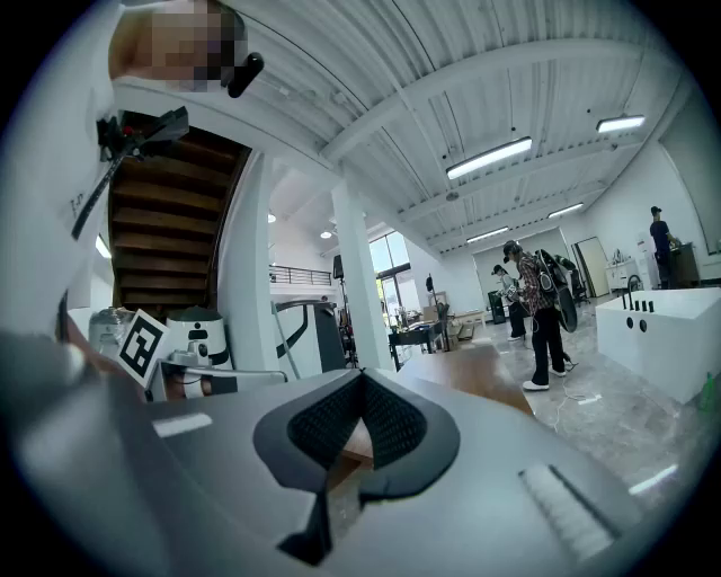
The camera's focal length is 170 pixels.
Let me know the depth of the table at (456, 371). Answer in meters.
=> 0.76 m
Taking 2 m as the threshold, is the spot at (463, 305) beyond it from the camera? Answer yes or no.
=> Yes
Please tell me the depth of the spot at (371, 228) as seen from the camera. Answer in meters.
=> 7.07 m
